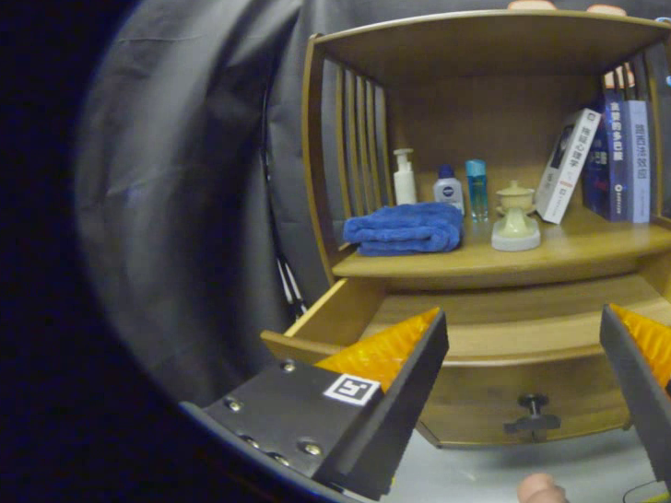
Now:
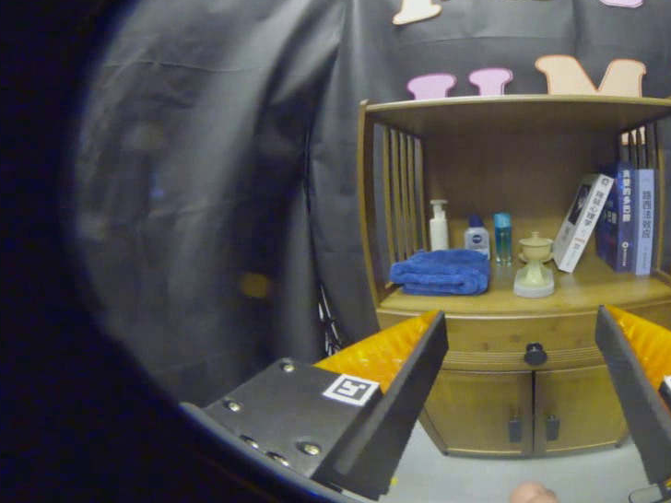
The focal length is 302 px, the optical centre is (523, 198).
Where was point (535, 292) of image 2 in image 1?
[518, 244]
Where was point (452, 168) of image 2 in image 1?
[419, 119]
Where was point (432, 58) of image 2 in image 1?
[397, 9]
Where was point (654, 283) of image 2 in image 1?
[656, 230]
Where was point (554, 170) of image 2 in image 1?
[531, 116]
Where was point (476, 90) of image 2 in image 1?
hidden
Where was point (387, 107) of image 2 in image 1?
[339, 35]
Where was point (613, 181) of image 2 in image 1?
[600, 115]
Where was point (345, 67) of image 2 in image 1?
[306, 27]
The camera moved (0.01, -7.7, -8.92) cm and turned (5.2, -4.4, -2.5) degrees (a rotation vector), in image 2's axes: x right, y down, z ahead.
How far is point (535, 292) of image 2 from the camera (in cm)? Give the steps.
Same point in image 1: (518, 244)
Lens distortion: too large to triangulate
Estimated depth ≈ 51.7 cm
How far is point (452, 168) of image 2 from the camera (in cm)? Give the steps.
Same point in image 1: (419, 119)
Lens distortion: too large to triangulate
Estimated depth ≈ 80.9 cm
